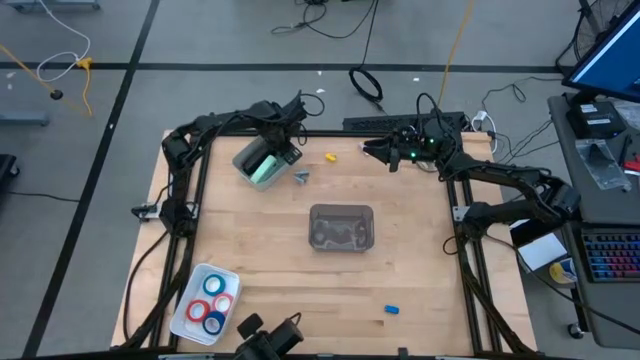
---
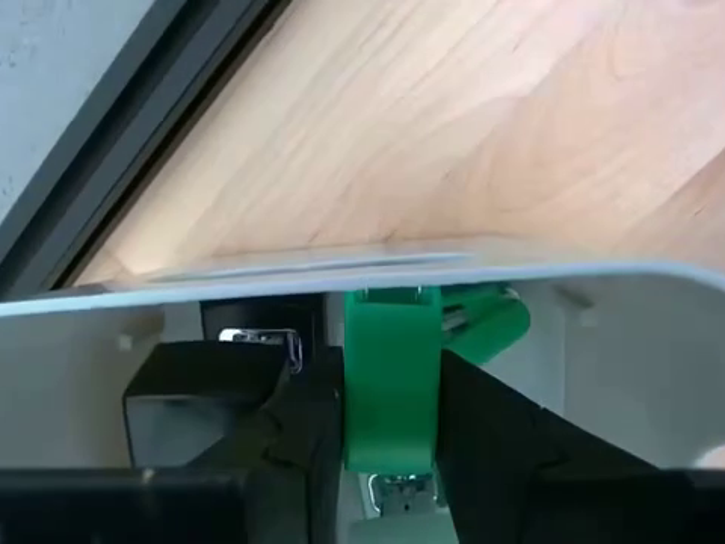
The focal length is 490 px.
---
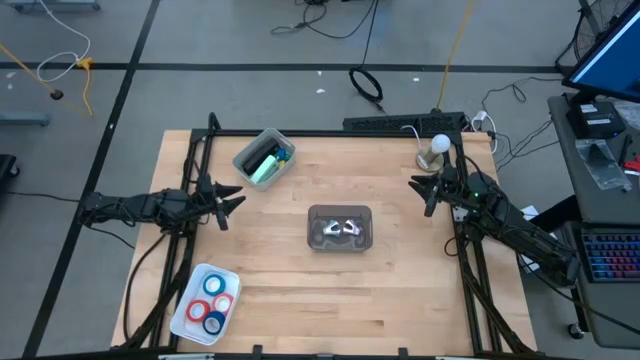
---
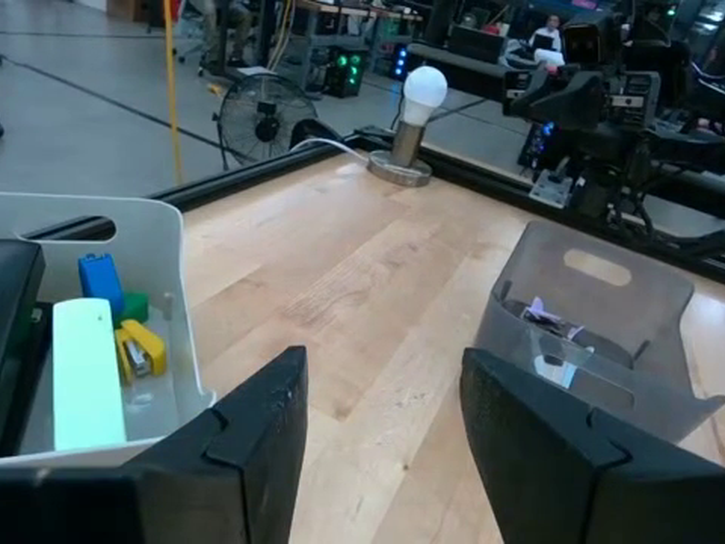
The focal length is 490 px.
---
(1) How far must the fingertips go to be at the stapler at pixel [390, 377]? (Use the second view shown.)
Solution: 23mm.
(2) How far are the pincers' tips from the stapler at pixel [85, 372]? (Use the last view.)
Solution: 173mm.
